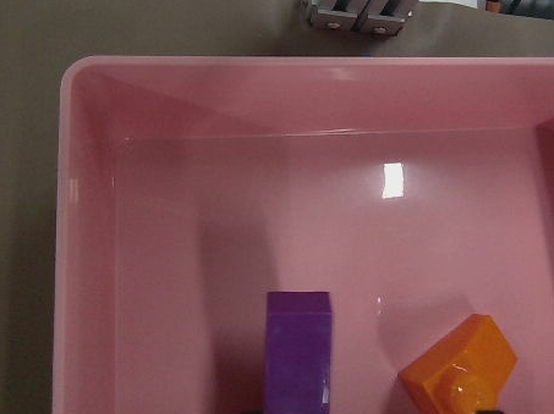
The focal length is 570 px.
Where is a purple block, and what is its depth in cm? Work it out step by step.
Position in the image: (299, 341)
Edges: (265, 356), (330, 356)
Size in pixels = 330 - 265 = 65 px
True size ≈ 2.9 cm
Depth = focal length × true size / size in pixels = 570 × 2.9 / 65 = 25.4 cm
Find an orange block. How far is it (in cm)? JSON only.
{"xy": [456, 379], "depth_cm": 30.8}
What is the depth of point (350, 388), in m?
0.332
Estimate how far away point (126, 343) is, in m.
0.310
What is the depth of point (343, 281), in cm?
34.7
